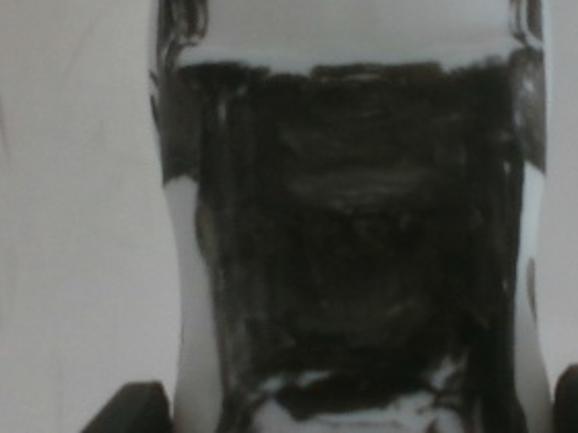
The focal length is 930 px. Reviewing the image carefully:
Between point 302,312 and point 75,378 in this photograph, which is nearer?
point 302,312

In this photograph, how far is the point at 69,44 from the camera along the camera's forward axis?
0.705 feet

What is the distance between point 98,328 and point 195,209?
0.123m

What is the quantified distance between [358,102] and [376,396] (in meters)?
0.031

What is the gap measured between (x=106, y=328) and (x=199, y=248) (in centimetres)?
12.2

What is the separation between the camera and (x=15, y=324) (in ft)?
0.724

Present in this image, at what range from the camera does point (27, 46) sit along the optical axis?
0.704ft

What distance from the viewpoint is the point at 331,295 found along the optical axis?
97 millimetres

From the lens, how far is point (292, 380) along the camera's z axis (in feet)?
0.312

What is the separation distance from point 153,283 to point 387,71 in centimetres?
13.0

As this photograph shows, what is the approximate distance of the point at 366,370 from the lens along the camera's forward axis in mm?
95

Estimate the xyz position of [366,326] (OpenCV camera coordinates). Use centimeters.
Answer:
(0.8, 1.1, 9.6)

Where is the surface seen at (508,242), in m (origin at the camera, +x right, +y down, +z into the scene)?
(0.053, 0.006, 0.221)

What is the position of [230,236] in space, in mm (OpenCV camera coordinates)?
(-6, 2, 100)

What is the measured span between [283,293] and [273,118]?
19 mm

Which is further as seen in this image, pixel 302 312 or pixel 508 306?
pixel 508 306

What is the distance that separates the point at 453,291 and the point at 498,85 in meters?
0.025

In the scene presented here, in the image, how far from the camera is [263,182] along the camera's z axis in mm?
100

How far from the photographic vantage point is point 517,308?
224 mm

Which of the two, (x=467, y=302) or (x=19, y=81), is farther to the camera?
(x=19, y=81)

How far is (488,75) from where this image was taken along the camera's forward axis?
10.3 cm
